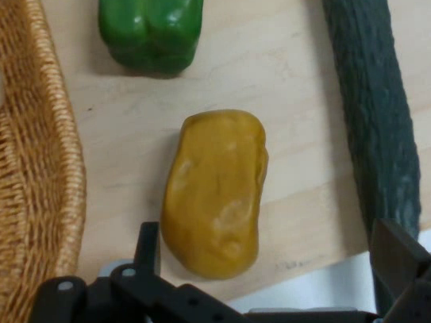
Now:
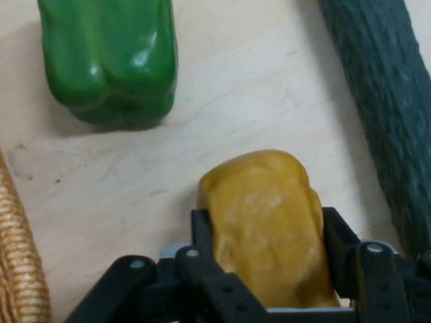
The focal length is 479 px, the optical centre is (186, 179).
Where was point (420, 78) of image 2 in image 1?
[390, 64]
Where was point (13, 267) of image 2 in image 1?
[66, 147]
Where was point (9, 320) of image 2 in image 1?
[40, 208]
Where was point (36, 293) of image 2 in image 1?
[80, 167]
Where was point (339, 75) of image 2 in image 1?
[329, 58]
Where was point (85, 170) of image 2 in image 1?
[113, 104]
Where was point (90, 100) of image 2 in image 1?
[129, 43]
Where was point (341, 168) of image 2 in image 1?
[319, 131]
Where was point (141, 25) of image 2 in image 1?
out of view
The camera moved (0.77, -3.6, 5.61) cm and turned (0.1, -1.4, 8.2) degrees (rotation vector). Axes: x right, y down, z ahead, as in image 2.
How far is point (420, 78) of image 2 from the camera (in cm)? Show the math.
Same point in image 1: (390, 64)
Lens distortion: small
Without the rotation = (390, 64) rotated by (-0.1, 1.4, -8.2) degrees = (385, 35)
Disparity in y = 35 - 78 = -43 px
Pixels from centre = 35 - 179 = -144 px
Depth = (focal length * move down - pixels from centre * move ahead) / disparity = (479 * (-3.6) - (-144) * 5.61) / (-43) = (-1724.4 - (-807.84)) / (-43) = -916.56 / (-43) = 21.3 cm
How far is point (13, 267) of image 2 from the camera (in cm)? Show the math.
Same point in image 1: (66, 147)
Lens distortion: small
Without the rotation = (66, 147) rotated by (-0.1, 1.4, -8.2) degrees = (75, 165)
Disparity in y = 165 - 267 = -102 px
Pixels from centre = 165 - 179 = -14 px
Depth = (focal length * move down - pixels from centre * move ahead) / disparity = (479 * (-3.6) - (-14) * 5.61) / (-102) = (-1724.4 - (-78.54)) / (-102) = -1645.86 / (-102) = 16.1 cm
